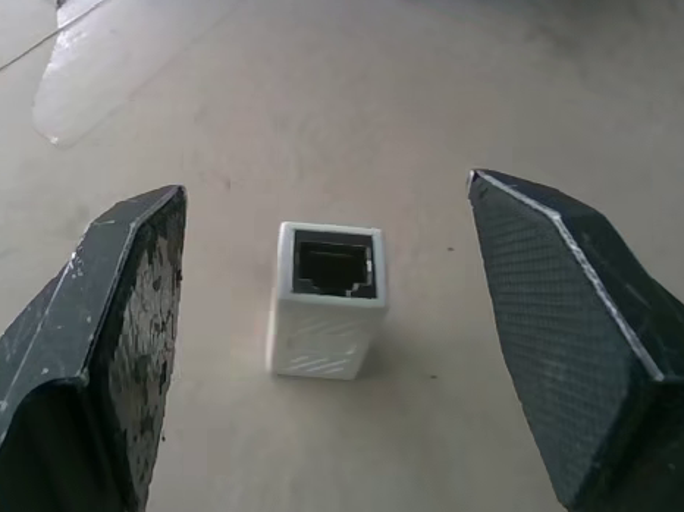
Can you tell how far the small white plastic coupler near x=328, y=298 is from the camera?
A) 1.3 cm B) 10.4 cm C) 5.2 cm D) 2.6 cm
B) 10.4 cm
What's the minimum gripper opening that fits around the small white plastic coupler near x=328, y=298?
2.0 cm
